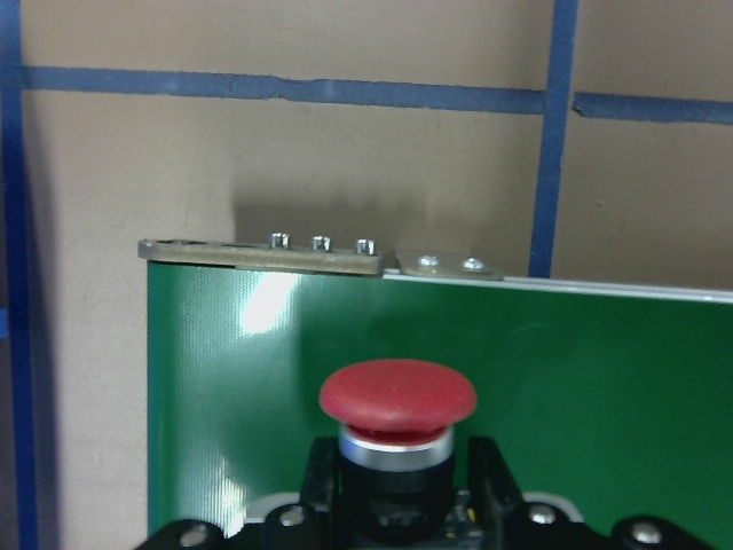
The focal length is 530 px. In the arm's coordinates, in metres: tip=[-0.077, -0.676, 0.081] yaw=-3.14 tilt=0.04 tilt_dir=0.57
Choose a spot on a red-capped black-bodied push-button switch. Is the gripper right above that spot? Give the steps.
Red-capped black-bodied push-button switch: at (399, 397)
Where the gripper would land: (410, 467)
Error right in the picture ≈ -0.004 m
Error up in the picture ≈ 0.028 m
Picture right, in the arm's axes = (cos(yaw), sin(yaw)) = (cos(-3.14), sin(-3.14)) = (-1.000, -0.002)
Picture up, in the arm's axes = (-sin(yaw), cos(yaw)) = (0.002, -1.000)
Move = error right × picture right + error up × picture up = -0.004 × (-1.000, -0.002) + 0.028 × (0.002, -1.000) = (0.004, -0.028) m
Target = tip + move = (-0.077, -0.676) + (0.004, -0.028) = (-0.073, -0.704) m
Length of the move = √(0.004² + (-0.028)²) = 0.028 m
Lined up (within 0.02 m)? 0.028 ≥ 0.02, so no
